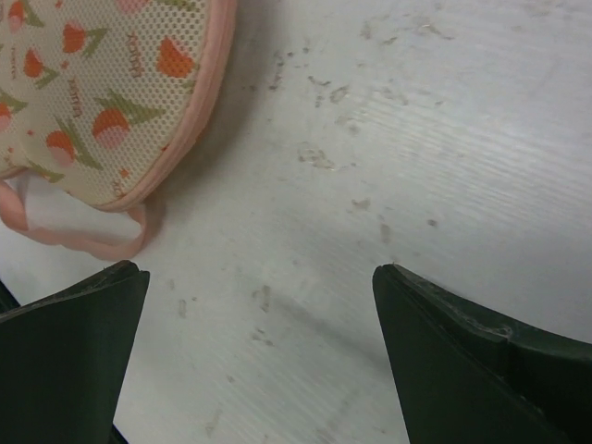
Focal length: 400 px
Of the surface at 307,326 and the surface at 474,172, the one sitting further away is the surface at 307,326.
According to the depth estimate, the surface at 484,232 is 17 centimeters from the camera.
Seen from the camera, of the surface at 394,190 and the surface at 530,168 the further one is the surface at 394,190.
